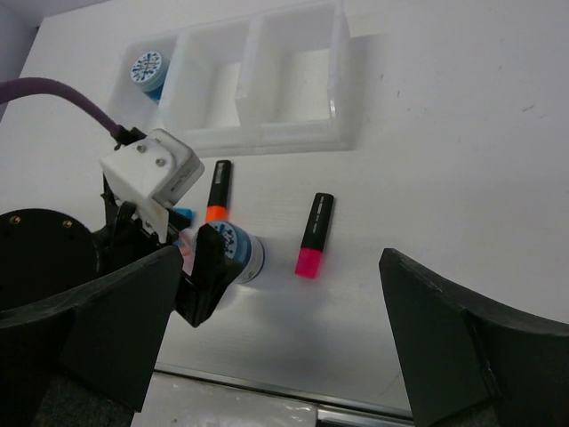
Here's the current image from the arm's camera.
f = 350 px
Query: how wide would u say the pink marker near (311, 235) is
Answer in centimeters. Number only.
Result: 2.6
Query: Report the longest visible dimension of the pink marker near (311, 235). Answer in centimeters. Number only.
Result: 10.5
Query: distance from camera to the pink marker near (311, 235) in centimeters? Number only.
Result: 41.6
